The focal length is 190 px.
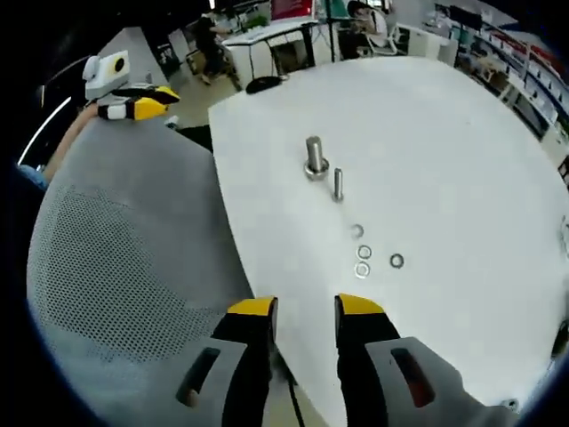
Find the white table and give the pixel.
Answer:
(462, 177)

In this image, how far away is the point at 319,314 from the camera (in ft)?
0.630

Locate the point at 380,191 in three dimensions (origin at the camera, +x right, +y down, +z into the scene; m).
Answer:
(0.119, -0.031, 0.251)

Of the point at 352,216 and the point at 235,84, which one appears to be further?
the point at 235,84

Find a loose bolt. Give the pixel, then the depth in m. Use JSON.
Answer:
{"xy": [338, 184], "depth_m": 0.226}

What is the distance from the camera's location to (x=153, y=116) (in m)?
0.173

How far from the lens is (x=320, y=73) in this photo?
1.559ft

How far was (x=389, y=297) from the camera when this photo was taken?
0.186 metres

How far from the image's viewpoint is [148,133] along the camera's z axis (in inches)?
8.76

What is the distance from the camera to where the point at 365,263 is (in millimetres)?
210

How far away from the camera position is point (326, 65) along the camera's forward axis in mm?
510

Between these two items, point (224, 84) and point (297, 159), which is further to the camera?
point (224, 84)

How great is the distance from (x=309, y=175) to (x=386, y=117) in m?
0.229

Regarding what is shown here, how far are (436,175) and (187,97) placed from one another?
4.086 metres

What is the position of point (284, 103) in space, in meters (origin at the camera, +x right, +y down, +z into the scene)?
(-0.030, -0.268, 0.403)

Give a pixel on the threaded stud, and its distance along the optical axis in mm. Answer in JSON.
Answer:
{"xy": [315, 157], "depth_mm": 240}

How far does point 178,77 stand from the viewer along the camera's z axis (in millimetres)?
3200

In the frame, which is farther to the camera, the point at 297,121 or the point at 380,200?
the point at 297,121

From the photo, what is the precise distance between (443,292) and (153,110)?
0.445 m

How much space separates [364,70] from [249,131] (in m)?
0.447
